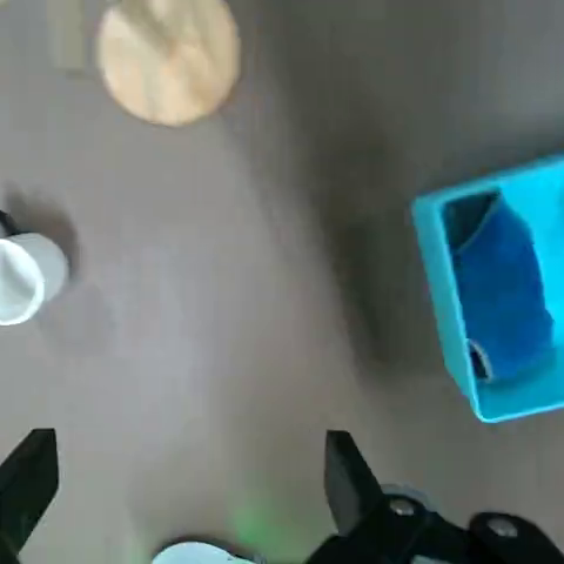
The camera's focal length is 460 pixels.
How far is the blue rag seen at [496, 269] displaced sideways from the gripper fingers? Right by 29.6 cm.
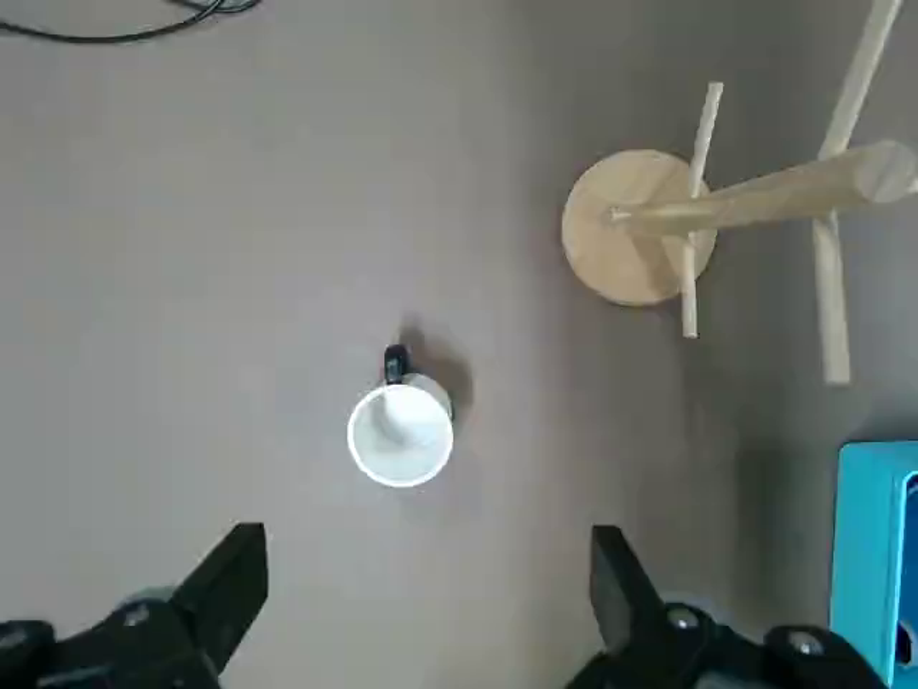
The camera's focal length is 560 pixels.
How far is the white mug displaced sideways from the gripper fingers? Left by 6.4 cm.
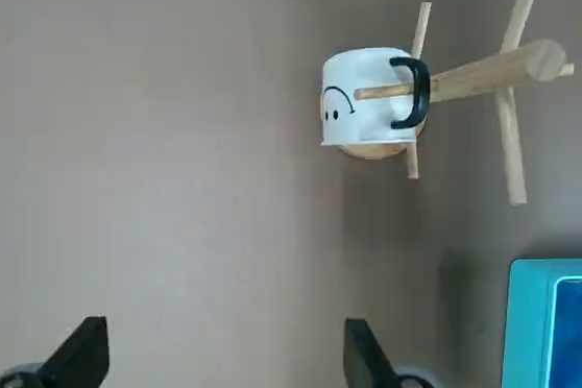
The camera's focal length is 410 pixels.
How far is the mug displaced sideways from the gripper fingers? Right by 11.7 cm.
